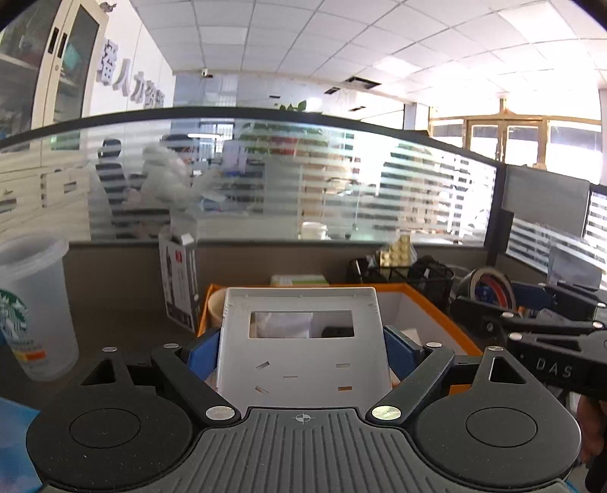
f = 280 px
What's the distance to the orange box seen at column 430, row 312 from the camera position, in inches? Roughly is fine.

14 in

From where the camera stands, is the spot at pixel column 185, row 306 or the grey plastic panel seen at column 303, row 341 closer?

the grey plastic panel seen at column 303, row 341

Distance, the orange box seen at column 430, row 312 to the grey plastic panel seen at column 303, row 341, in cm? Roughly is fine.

27 cm

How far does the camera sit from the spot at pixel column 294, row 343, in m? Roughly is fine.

0.13 m

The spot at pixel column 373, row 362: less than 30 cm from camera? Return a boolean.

true

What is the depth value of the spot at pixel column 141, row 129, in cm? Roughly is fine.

35 cm

